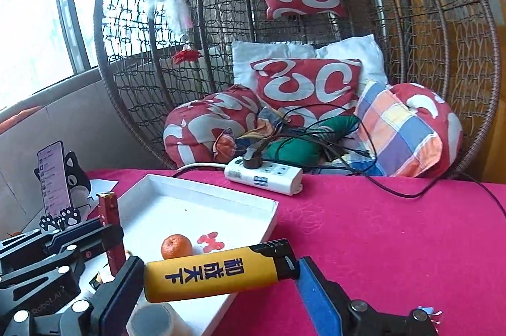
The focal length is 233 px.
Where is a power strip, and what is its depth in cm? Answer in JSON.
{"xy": [263, 173], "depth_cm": 36.7}
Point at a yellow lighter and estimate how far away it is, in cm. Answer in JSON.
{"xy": [217, 273], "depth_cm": 11.0}
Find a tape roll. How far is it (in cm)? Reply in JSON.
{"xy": [155, 327], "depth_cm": 18.3}
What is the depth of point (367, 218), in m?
0.28
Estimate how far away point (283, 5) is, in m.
0.61
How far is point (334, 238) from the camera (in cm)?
27.4
